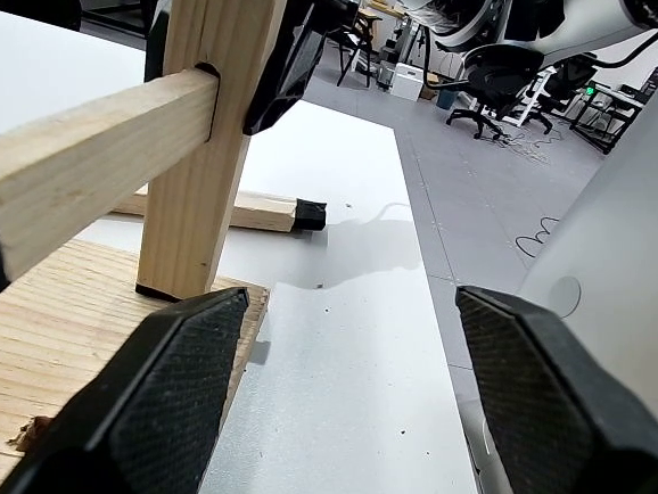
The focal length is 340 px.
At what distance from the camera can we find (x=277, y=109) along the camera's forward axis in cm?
17.9

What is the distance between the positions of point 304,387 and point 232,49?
178 millimetres

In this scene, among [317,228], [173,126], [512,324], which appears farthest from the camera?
[317,228]

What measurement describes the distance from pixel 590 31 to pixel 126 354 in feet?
1.177

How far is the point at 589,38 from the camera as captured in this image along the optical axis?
0.269 meters

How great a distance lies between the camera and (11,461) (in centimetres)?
12.2

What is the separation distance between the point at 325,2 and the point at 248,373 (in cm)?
19.8

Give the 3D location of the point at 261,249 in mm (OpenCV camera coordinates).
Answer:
(-57, 3, 294)

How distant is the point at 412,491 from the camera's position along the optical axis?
0.570ft

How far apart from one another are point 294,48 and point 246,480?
20.4 centimetres

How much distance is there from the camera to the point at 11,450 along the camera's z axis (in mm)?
125

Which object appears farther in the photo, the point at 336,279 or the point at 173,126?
the point at 336,279

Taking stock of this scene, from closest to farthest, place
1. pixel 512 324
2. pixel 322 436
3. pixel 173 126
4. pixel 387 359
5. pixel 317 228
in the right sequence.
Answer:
pixel 512 324
pixel 173 126
pixel 322 436
pixel 387 359
pixel 317 228

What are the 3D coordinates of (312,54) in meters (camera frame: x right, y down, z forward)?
(-0.009, -0.105, 0.198)

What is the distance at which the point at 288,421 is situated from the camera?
18.5cm

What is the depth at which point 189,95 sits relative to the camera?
14.1 cm

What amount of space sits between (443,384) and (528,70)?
0.286 m

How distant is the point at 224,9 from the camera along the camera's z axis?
0.493ft

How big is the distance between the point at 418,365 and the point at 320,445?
0.318 feet

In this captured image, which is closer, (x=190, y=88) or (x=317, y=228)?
(x=190, y=88)

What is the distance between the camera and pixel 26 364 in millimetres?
149

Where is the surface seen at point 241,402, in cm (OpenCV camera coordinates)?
(-4.8, 8.6, 18.7)

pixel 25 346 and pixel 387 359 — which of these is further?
pixel 387 359
